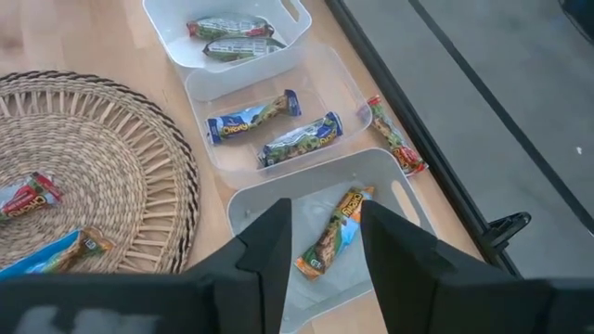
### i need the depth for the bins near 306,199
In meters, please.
0.384

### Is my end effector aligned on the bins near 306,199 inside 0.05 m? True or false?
false

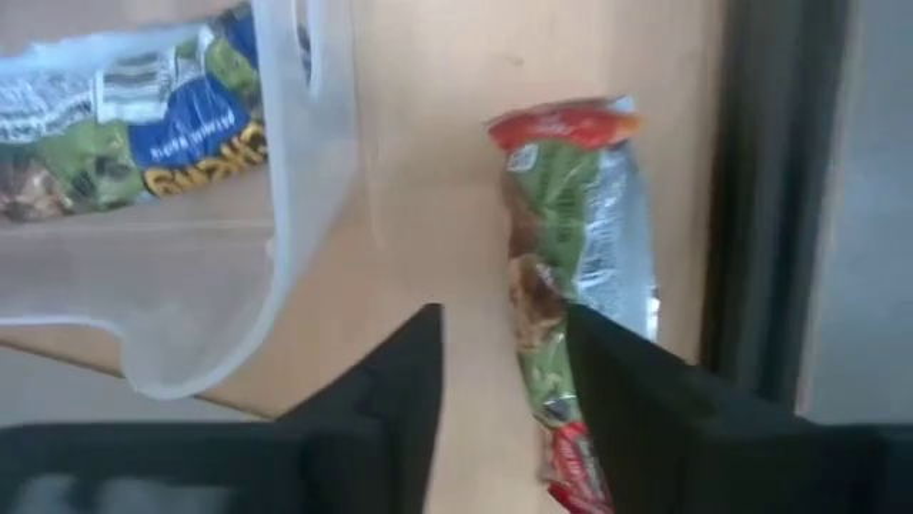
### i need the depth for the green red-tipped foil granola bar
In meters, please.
0.115

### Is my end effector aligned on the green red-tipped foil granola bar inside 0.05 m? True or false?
true

